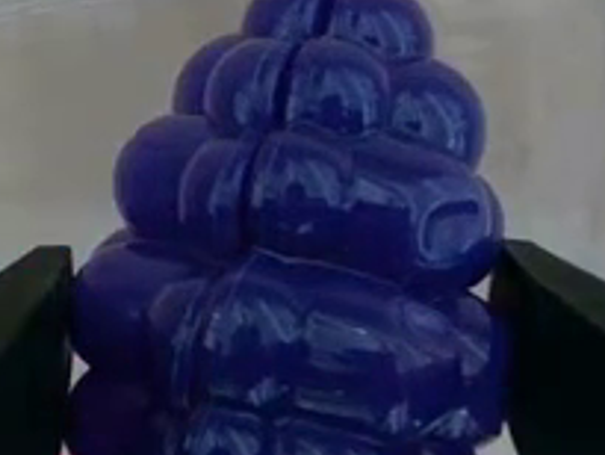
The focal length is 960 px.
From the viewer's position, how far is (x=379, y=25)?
10.3cm

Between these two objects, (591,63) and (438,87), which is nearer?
(438,87)

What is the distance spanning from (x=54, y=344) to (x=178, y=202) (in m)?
0.019

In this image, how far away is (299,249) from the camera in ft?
0.311

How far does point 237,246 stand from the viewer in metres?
0.095

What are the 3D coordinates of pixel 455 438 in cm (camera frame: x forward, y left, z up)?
(9.8, -1.5, -2.0)

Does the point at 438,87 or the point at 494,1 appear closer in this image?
the point at 438,87

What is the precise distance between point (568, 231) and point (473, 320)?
0.069 metres

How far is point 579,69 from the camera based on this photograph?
0.153m

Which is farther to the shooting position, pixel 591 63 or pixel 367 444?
pixel 591 63

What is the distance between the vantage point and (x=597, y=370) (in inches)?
3.39

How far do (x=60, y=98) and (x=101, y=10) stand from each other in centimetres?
1.5

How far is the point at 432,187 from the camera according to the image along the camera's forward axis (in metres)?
0.096

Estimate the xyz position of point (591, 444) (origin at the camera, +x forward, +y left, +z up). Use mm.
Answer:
(88, -24, -18)

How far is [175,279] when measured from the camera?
9.5 cm

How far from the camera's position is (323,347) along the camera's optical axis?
92 mm

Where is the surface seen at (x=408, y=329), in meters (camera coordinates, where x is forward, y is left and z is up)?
(0.094, -0.010, -0.009)

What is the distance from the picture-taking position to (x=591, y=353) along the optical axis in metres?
0.087

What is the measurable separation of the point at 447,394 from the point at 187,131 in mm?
36

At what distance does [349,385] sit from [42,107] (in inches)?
3.02
